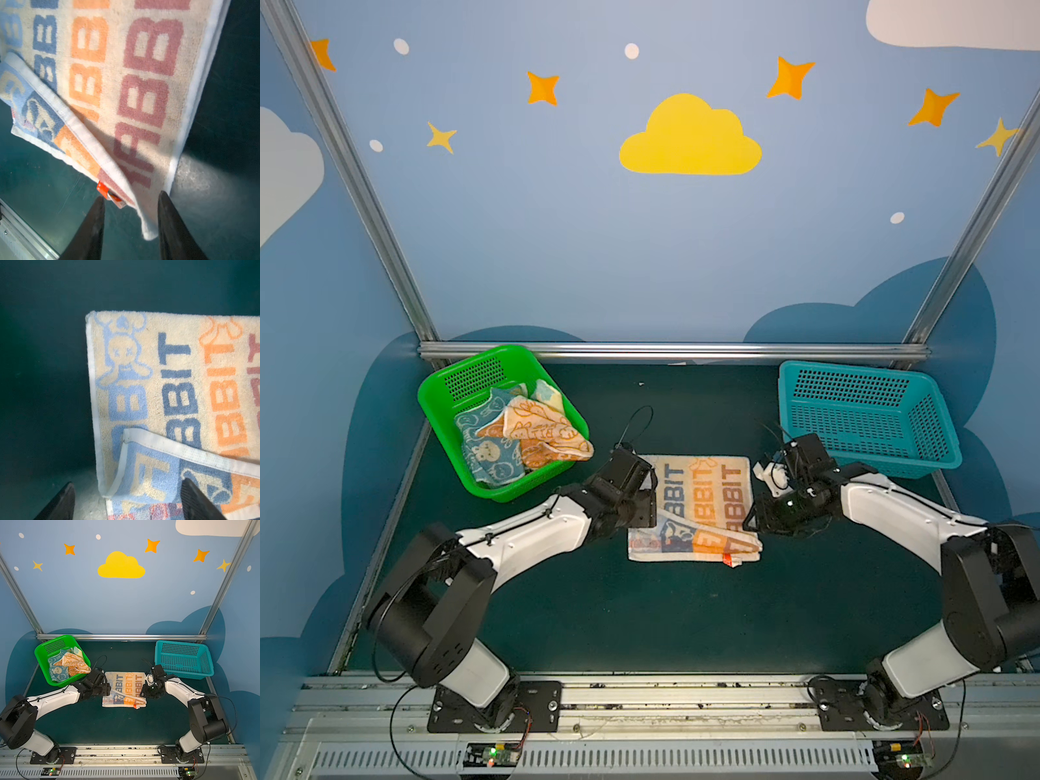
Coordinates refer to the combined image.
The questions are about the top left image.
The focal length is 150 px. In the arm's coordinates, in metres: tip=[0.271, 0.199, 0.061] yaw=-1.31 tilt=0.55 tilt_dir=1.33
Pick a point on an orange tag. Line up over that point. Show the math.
Orange tag: pixel (103, 187)
Spot straight below the gripper: (145, 172)
Gap right in the picture ≈ -0.046 m
Gap up in the picture ≈ -0.027 m
Picture right, in the arm's axes = (cos(yaw), sin(yaw)) = (cos(-1.31), sin(-1.31)) = (0.258, -0.966)
Picture up, in the arm's axes = (-sin(yaw), cos(yaw)) = (0.966, 0.258)
Move = gap right * picture right + gap up * picture up = -0.046 * (0.258, -0.966) + (-0.027) * (0.966, 0.258) = (-0.038, 0.037) m
Target = tip + move = (0.271, 0.199) + (-0.038, 0.037) = (0.233, 0.236) m
Distance to move = sqrt((-0.038)^2 + 0.037^2) = 0.053 m
Lined up before moving (within 0.02 m)? 0.053 >= 0.02, so no
